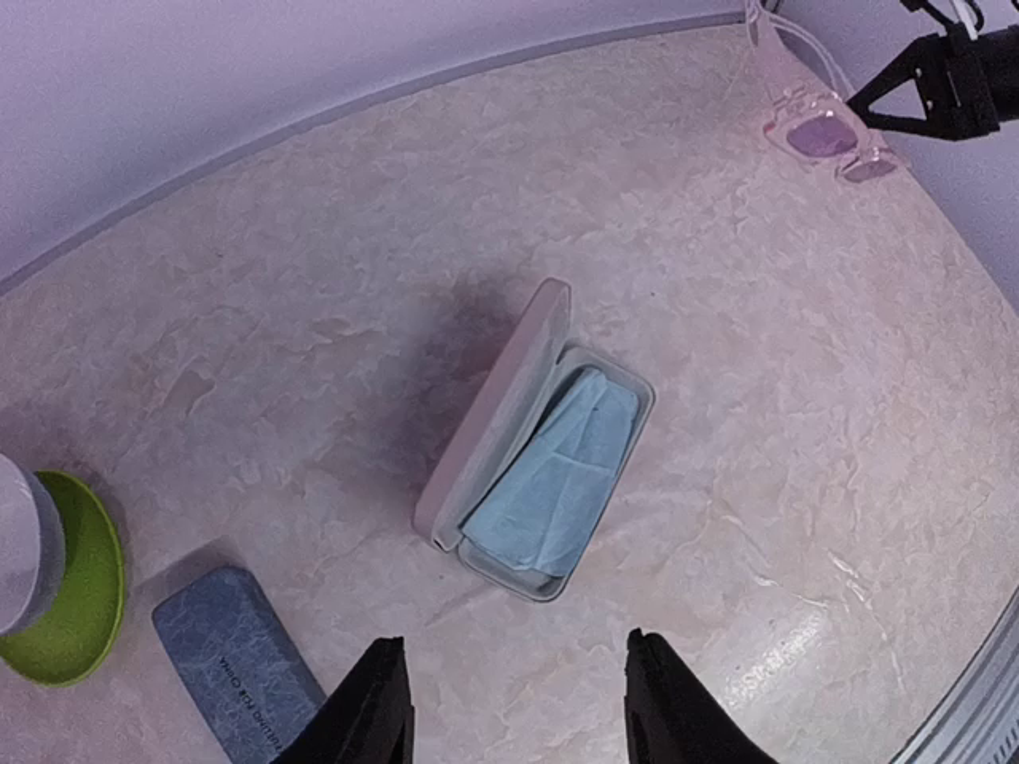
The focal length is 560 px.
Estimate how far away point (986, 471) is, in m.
0.391
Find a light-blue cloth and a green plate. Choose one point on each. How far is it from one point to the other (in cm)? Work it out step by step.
Light-blue cloth: pixel (535, 521), depth ≈ 33.7 cm
Green plate: pixel (66, 645), depth ≈ 26.6 cm
Offset in the image plane ≈ 32.8 cm
Depth offset = 33.7 − 26.6 = 7.1 cm
Distance = √(offset in the image plane² + depth offset²) = √(32.8² + 7.1²) = 33.6 cm
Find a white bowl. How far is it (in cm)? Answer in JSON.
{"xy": [29, 521], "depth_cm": 23.8}
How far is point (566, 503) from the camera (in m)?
0.342
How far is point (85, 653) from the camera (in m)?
0.266
